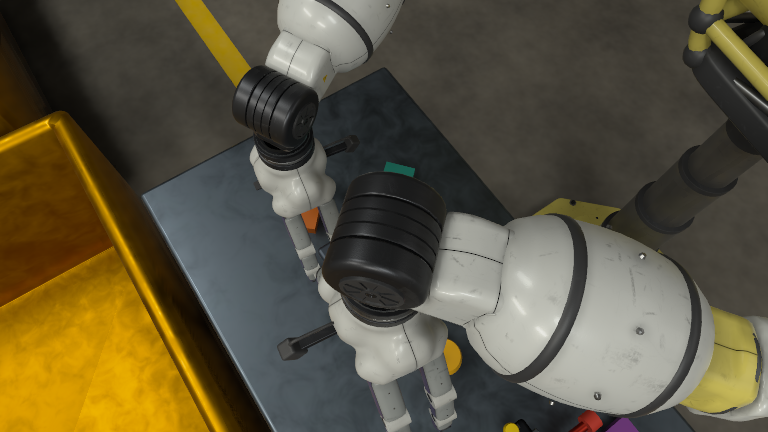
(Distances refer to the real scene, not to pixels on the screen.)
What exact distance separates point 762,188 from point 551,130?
2.795 ft

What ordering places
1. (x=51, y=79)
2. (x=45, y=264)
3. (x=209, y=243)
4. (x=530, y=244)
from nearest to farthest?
1. (x=530, y=244)
2. (x=209, y=243)
3. (x=45, y=264)
4. (x=51, y=79)

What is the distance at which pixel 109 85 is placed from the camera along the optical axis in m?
2.239

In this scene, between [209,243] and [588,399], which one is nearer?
[588,399]

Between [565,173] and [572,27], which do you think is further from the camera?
[572,27]

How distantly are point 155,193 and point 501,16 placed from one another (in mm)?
1924

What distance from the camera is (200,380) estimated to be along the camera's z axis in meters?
1.095

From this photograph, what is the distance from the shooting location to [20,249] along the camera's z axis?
1620 millimetres

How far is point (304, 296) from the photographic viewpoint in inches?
39.20

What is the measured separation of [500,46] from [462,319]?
2.187m

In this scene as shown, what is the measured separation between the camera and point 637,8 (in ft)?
8.265

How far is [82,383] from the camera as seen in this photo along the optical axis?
169.1 centimetres

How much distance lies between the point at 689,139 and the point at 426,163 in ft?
5.318

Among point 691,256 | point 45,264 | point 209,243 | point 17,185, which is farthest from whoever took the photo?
point 691,256

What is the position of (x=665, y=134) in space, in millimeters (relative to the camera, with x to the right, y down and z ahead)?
(1166, -338, 2228)

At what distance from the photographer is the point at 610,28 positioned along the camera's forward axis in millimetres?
2462

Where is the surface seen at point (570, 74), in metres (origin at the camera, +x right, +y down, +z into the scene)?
(0.812, -0.616, 2.343)

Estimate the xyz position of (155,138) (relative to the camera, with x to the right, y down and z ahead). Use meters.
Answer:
(-0.909, -0.308, 2.140)

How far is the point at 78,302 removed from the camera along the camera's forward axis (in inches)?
70.75

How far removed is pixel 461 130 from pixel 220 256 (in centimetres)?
140.4

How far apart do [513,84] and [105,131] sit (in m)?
1.691

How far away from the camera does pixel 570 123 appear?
7.335 ft
